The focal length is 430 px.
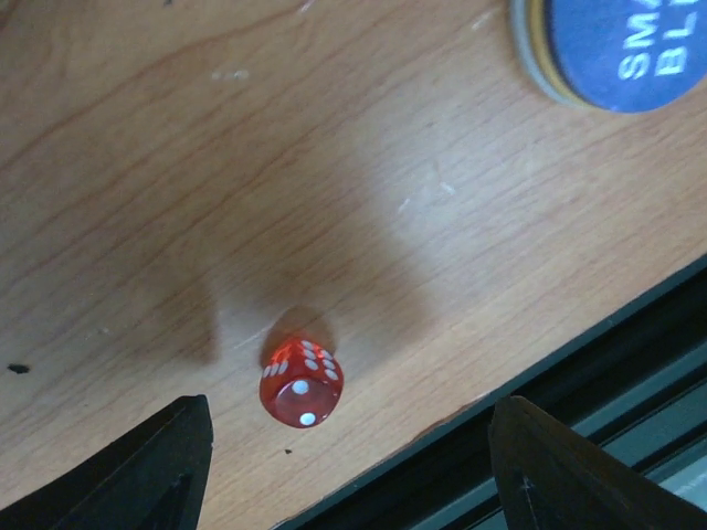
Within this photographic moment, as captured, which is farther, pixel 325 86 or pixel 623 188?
pixel 623 188

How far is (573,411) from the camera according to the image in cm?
15.0

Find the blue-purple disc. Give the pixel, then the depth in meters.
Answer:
(618,50), 0.089 meters

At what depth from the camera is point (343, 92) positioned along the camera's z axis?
9.2 cm

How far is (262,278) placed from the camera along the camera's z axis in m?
0.104

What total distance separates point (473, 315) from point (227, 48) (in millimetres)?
90

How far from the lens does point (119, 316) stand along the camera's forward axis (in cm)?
10.1

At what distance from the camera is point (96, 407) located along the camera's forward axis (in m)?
0.108

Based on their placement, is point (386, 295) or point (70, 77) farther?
point (386, 295)

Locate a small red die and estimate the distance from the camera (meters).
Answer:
[301, 390], 0.101 meters

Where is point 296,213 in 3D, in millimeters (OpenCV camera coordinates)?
(-12, -12, 100)

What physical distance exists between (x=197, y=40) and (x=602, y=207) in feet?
0.354

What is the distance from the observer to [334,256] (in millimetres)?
106

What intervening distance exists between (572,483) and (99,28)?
0.363ft

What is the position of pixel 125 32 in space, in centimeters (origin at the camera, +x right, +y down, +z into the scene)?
(-4.2, -4.4, 8.0)

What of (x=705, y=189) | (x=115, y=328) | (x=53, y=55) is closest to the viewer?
(x=53, y=55)

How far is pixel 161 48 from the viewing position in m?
0.083

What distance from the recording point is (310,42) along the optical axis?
0.287 feet

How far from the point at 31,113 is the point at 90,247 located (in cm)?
2.8
